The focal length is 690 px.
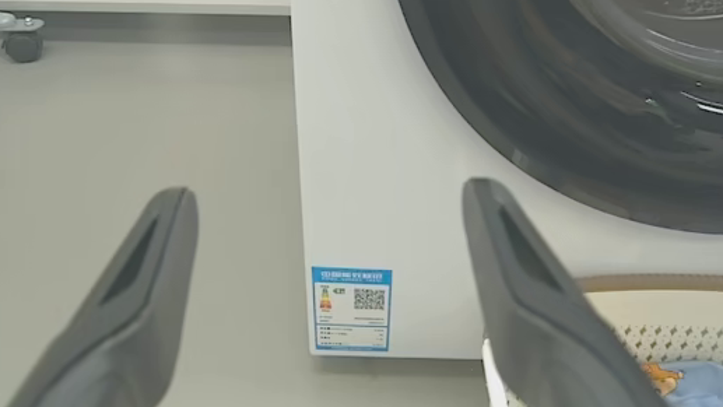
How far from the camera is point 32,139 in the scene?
2.929 feet

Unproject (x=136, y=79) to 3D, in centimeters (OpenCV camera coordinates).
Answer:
(-34.5, -19.1, 102.1)

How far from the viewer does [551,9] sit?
41.0cm

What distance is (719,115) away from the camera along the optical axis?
437 mm

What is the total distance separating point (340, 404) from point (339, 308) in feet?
0.316

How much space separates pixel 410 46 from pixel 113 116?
0.638 meters

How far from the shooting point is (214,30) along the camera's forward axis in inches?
45.42

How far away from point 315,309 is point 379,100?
0.688 feet

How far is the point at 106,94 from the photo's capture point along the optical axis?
987mm

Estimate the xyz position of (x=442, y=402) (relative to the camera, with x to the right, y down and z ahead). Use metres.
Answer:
(0.069, 0.171, 0.628)

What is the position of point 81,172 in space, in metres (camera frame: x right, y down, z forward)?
(-0.352, -0.039, 0.846)

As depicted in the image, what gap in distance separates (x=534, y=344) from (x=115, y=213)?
30.19 inches

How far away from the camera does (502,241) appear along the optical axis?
0.097 metres

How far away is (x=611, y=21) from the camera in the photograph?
17.10 inches

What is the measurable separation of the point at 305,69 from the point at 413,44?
72 mm

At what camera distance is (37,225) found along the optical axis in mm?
772

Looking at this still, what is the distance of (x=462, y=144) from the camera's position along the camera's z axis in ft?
1.571
